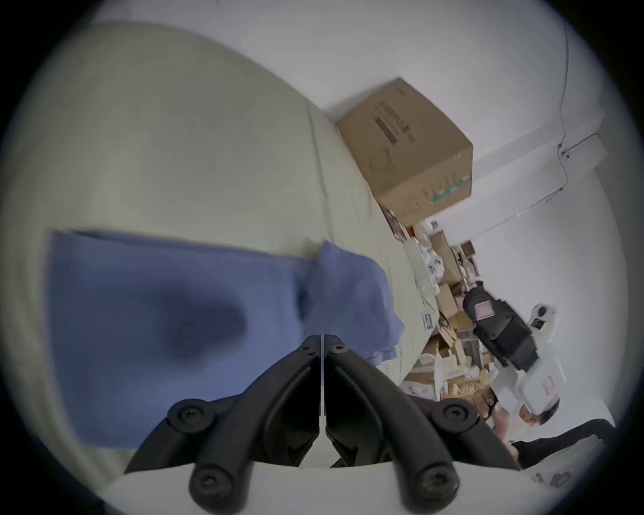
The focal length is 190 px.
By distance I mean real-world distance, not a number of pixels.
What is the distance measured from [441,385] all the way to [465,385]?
1.754ft

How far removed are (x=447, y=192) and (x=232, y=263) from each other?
1035mm

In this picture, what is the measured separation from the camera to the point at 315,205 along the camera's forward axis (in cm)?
33.7

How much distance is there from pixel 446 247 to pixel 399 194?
114.0cm

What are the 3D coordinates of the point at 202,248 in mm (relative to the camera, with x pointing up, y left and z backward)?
(9, 106, -148)

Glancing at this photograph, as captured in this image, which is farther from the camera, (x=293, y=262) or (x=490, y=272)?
(x=490, y=272)

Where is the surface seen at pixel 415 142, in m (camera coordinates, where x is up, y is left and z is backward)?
(0.498, -0.399, -0.659)

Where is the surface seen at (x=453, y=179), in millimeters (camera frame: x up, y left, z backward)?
(373, -625, -716)

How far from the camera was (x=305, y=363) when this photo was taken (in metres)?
0.074

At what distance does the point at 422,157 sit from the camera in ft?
2.110

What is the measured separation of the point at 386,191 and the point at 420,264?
0.352 m

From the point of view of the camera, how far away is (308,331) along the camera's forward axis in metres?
0.203

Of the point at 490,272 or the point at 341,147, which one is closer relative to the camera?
the point at 341,147

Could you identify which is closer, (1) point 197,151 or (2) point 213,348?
(2) point 213,348

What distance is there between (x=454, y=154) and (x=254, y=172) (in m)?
0.748

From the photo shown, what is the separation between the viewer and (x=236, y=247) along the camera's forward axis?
17.9cm

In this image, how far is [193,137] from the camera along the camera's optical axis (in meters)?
0.173

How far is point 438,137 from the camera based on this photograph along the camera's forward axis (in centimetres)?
59.3

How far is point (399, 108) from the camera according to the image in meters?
0.701

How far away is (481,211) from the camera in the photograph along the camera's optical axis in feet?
7.083

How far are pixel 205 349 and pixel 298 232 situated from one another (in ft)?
0.629

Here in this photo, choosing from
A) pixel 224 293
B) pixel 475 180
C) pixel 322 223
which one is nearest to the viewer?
pixel 224 293

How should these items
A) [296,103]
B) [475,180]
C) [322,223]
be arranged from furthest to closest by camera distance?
[475,180]
[296,103]
[322,223]
